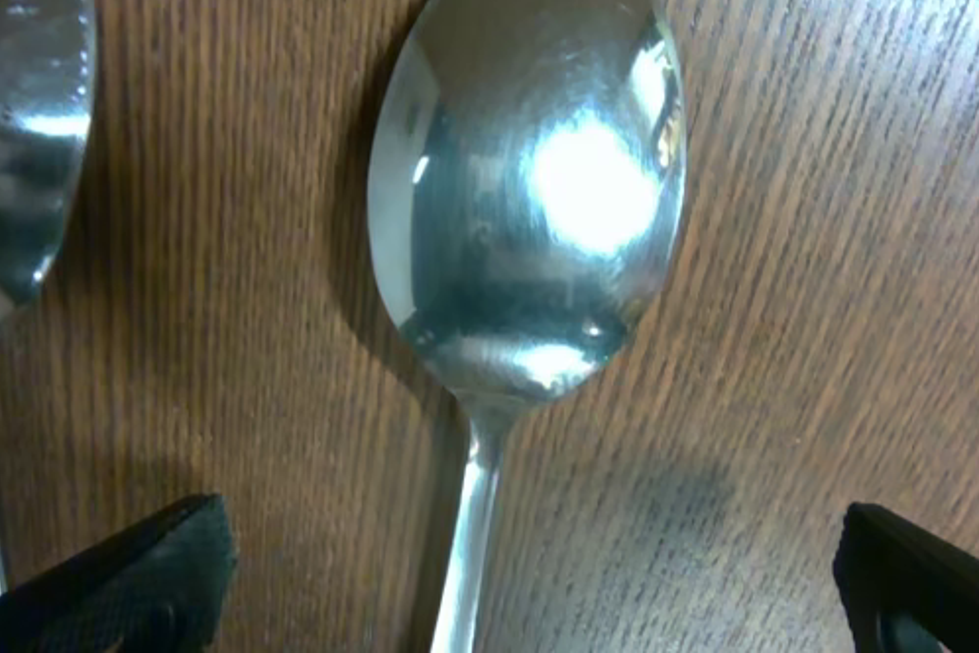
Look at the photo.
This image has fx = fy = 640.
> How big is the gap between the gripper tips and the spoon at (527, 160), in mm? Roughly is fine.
54 mm
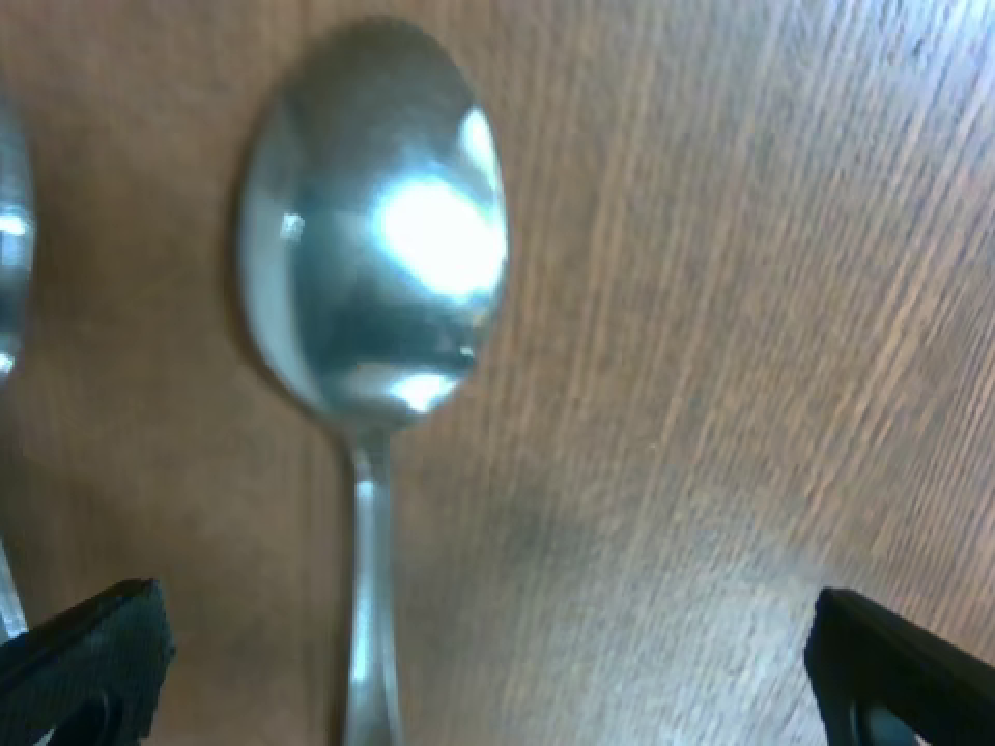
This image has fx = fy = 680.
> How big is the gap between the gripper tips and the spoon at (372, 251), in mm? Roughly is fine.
61 mm
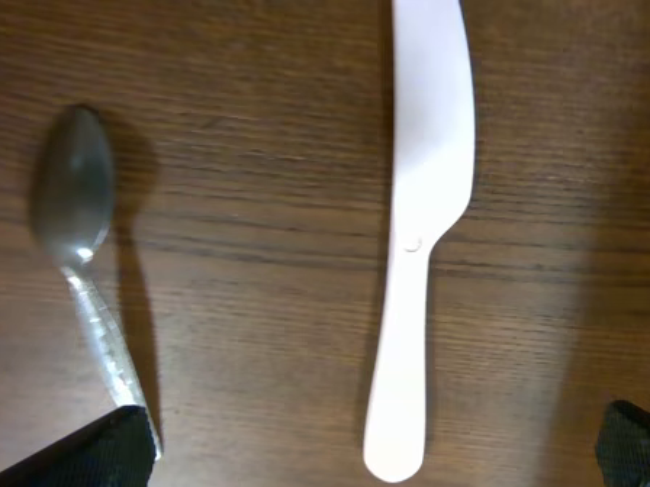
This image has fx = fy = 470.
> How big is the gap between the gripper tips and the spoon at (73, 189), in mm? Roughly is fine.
108 mm
